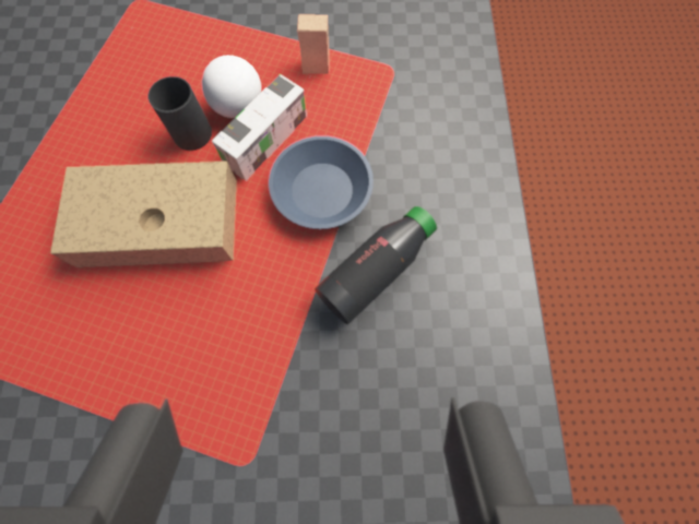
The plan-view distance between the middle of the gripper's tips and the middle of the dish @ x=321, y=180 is 8.1 inches.
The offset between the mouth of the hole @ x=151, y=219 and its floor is 0.5 inches.
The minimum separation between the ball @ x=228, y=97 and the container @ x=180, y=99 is 0.3 inches.
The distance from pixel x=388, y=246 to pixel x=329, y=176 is 4.3 inches.
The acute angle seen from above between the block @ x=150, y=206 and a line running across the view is 3°.
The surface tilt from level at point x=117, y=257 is 90°.
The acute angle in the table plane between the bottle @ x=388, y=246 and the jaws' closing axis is 44°.
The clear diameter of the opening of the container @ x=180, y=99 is 1.4 inches.
